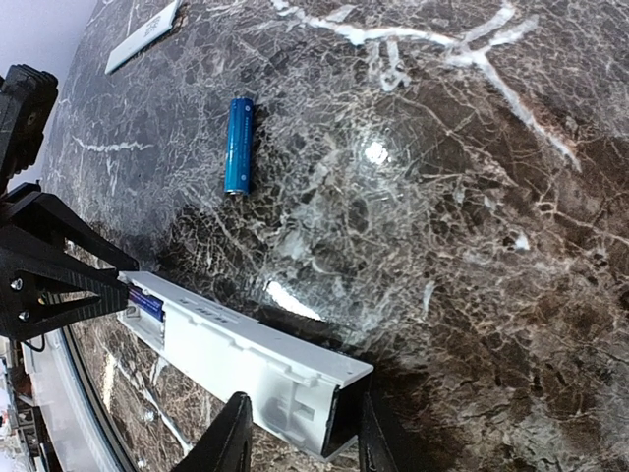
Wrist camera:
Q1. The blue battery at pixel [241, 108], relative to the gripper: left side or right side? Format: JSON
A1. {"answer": "left"}

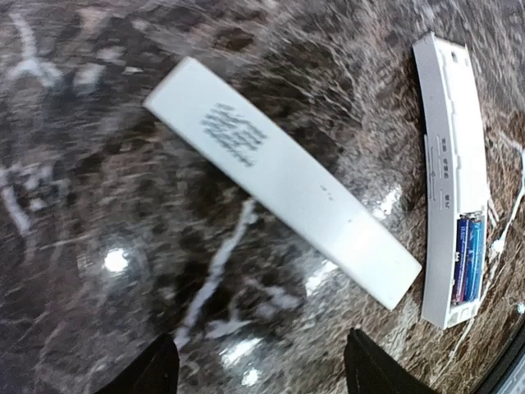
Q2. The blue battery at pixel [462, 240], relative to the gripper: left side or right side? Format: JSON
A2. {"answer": "right"}

